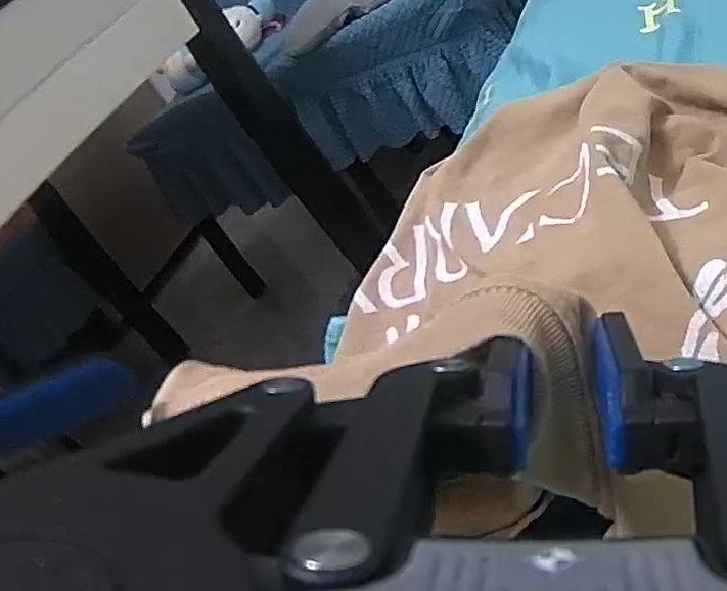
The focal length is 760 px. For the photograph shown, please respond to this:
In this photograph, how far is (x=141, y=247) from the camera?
174.1 centimetres

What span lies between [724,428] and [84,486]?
0.07 m

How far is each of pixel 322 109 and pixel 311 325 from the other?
48.6cm

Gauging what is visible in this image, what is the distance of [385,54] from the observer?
106.4cm

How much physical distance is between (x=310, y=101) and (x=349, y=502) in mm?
1132

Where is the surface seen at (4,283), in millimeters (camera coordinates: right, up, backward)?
(-787, -8, -1531)

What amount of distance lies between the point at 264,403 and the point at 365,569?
0.115 feet

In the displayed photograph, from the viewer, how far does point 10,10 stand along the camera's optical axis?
0.69m

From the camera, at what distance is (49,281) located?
5.072 ft

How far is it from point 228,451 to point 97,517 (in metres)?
0.02

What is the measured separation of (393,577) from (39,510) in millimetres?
35

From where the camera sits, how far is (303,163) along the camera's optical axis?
988mm

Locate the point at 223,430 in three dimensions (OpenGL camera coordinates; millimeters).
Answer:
(-17, -17, -91)

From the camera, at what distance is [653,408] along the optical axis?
9.4cm

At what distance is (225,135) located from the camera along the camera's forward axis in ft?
4.15

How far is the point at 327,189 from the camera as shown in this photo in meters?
1.02

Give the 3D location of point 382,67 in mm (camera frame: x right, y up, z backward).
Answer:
(23, 330, -1084)

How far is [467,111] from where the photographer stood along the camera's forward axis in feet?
3.61
